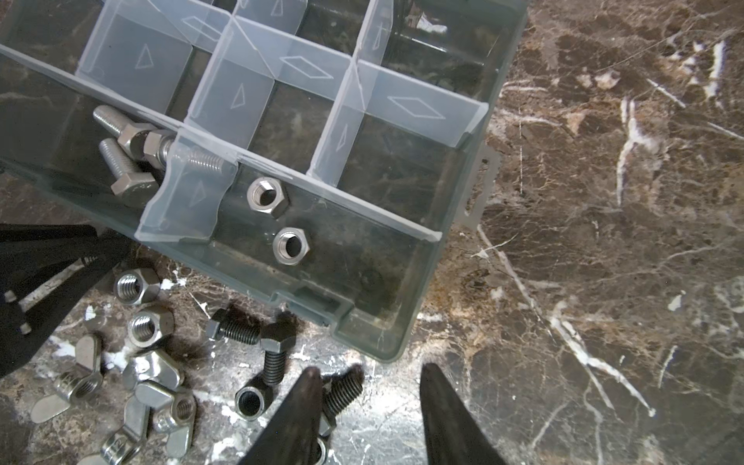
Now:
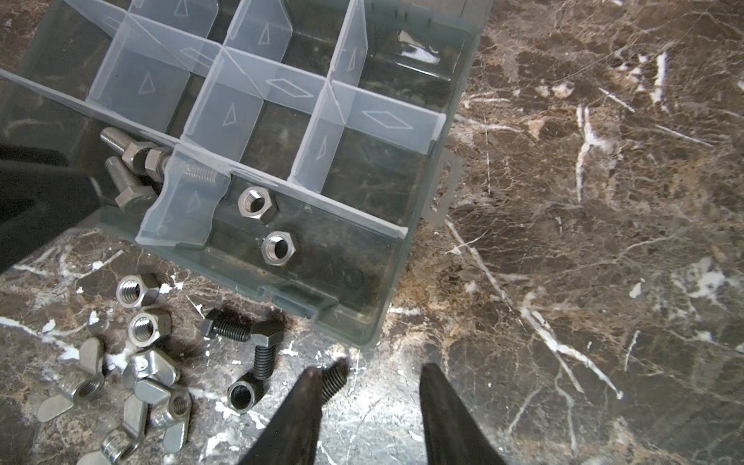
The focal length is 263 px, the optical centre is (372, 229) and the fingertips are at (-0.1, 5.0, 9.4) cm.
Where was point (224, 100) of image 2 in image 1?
[232, 79]
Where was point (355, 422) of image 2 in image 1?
[370, 432]
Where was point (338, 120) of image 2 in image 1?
[359, 106]
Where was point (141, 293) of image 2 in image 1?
[141, 289]
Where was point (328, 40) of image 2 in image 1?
[346, 14]
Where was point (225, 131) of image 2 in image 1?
[232, 115]
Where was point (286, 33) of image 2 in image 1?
[301, 4]
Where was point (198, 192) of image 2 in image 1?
[204, 182]
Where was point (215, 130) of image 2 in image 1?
[222, 113]
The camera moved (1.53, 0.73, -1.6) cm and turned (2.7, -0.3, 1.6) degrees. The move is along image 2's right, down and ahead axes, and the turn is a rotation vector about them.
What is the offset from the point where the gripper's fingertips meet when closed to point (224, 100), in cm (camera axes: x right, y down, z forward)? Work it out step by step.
In image 1: (232, 79)
Lens distortion: small
Without the rotation = (232, 79) rotated by (-2.7, 0.3, -1.6) degrees = (233, 99)
Parallax in x = 233 - 224 = 9 px, too small to triangulate
Estimated depth ≈ 17.6 cm
Right of the camera ≈ -10.0 cm
Down from the camera ≈ -8.2 cm
From the fingertips = (right, down, depth) - fingertips = (-10.0, -8.2, 17.6) - (-0.1, 5.0, 9.4) = (-9.9, -13.2, 8.2) cm
Between the fingers? no
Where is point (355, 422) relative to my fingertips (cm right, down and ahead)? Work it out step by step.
In image 1: (370, 432)
Lens distortion: small
Without the rotation = (370, 432) rotated by (-2.7, 0.3, -1.6) degrees = (377, 453)
Parallax in y = 453 - 422 = 31 px
Pixels from centre = 453 - 229 = 224 px
Depth = (focal length * move down - pixels from centre * move ahead) / parallax = (263 * 0.73 - 224 * (-1.6)) / 31 = (191.99 - (-358.4)) / 31 = 550.39 / 31 = 17.8 cm
Right of the camera ≈ -1.1 cm
Down from the camera ≈ 12.3 cm
From the fingertips = (right, down, depth) - fingertips = (-1.1, 12.3, 17.8) - (-0.1, 5.0, 9.4) = (-1.0, 7.3, 8.4) cm
Between the fingers? no
